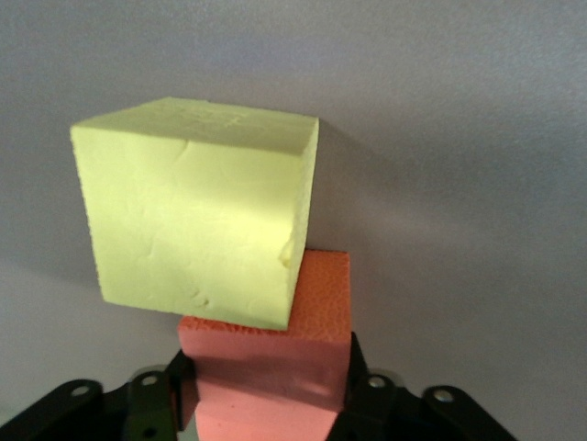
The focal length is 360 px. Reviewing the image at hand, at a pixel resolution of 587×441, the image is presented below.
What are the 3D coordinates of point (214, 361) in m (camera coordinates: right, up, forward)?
(-0.028, -0.047, 0.122)

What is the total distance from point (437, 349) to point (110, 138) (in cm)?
17.4

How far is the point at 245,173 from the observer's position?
9.1cm

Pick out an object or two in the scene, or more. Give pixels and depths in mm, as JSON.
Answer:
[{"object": "orange block", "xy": [275, 357], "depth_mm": 117}]

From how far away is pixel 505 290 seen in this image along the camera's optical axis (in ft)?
0.534

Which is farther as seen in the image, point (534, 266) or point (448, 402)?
point (534, 266)

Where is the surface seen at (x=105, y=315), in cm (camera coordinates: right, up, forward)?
(-11.0, -5.2, 20.3)

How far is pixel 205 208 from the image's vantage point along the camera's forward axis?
9.7 centimetres

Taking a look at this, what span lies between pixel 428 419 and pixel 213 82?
0.138 m

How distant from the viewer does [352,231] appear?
16.0cm

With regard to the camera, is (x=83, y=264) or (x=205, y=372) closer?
(x=205, y=372)

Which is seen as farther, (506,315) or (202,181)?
(506,315)

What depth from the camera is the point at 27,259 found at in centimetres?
19.2

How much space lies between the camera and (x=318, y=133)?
142 mm

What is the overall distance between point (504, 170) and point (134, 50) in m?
0.154

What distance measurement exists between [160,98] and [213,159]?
2.89 inches

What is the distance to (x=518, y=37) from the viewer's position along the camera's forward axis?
12.0 centimetres

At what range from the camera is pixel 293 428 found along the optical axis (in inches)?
5.25
